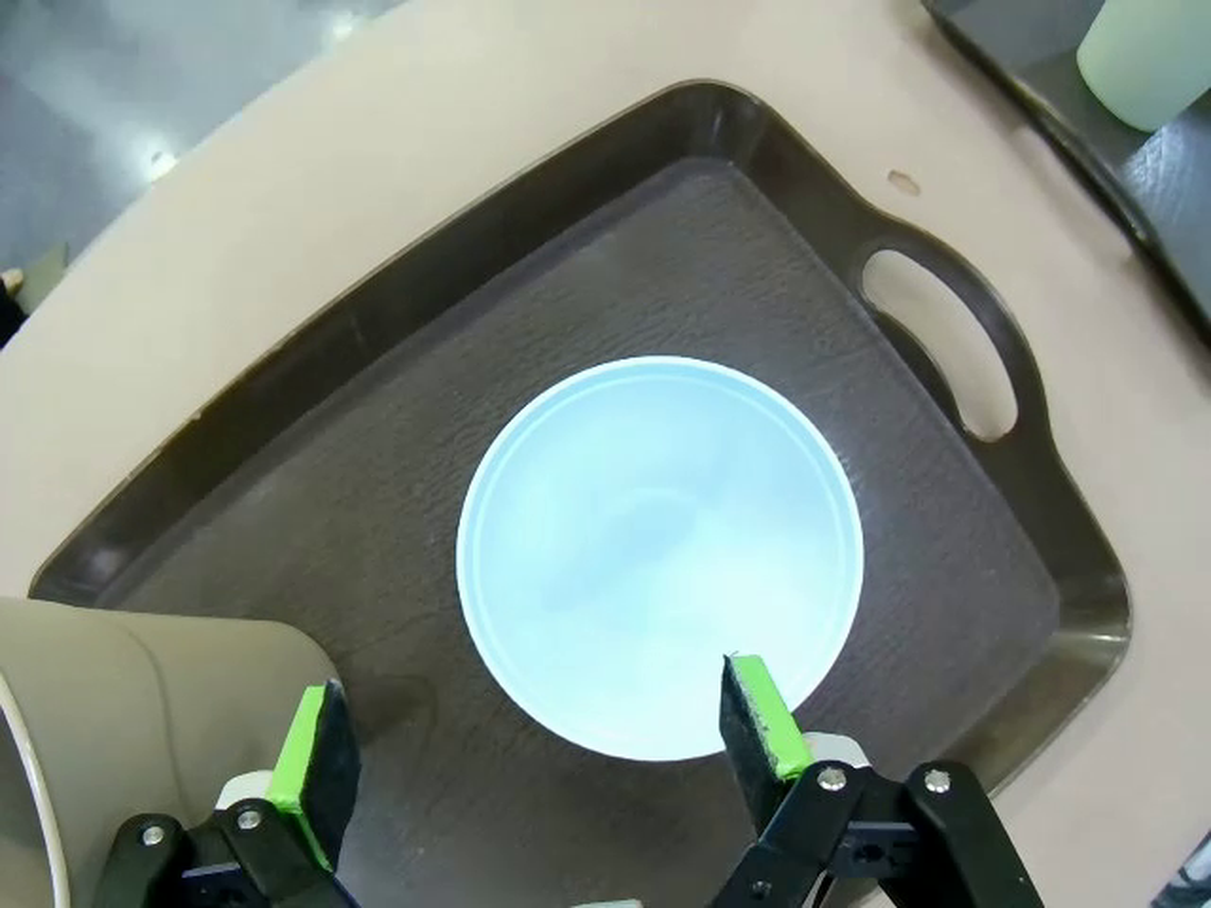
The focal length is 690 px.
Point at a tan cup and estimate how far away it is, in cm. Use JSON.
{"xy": [133, 719], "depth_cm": 11.6}
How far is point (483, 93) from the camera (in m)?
0.28
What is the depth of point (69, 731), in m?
0.09
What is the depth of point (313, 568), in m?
0.25
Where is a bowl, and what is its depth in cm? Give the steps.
Pixel: (661, 553)
Edge pixels: (479, 654), (837, 458)
Apparent size = sqrt((837 - 479)^2 + (654 - 458)^2) = 408 px
Physical size ≈ 11.6 cm
Depth = focal length * physical size / apparent size = 690 * 11.6 / 408 = 19.6 cm
